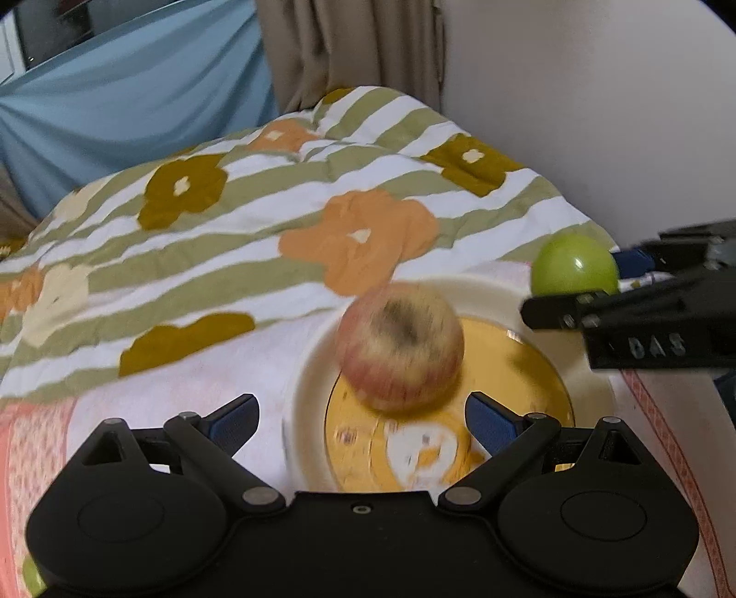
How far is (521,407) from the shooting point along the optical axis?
0.658ft

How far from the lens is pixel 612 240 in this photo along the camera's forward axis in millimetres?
514

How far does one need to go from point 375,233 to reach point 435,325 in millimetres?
437

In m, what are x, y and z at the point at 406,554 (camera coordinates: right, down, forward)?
(0.007, 0.039, 0.047)

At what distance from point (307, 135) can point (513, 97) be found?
64.5cm

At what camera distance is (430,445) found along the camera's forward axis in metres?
0.193

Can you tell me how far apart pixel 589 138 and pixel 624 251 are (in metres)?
0.779

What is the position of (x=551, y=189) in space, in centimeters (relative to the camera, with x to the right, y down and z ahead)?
(37.7, -26.0, 57.3)

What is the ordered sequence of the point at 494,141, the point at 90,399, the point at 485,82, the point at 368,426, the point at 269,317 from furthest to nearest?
the point at 494,141, the point at 485,82, the point at 269,317, the point at 90,399, the point at 368,426

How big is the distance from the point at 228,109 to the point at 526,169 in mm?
1078

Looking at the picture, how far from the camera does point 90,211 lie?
2.389 ft

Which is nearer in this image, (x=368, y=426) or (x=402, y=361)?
(x=402, y=361)

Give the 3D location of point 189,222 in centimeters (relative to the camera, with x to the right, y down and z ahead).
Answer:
(-36.5, -20.6, 64.1)

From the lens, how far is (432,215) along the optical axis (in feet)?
1.970

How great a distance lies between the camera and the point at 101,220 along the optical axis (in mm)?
697

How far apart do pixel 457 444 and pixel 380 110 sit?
3.011 feet

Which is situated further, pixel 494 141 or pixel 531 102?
pixel 494 141

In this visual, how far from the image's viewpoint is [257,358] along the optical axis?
24.6 centimetres

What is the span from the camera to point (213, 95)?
3.245ft

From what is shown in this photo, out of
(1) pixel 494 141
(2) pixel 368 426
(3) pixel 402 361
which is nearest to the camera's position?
(3) pixel 402 361

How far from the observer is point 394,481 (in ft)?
0.594

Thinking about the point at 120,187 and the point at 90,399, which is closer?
the point at 90,399

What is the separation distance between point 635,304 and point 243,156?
79.7 centimetres
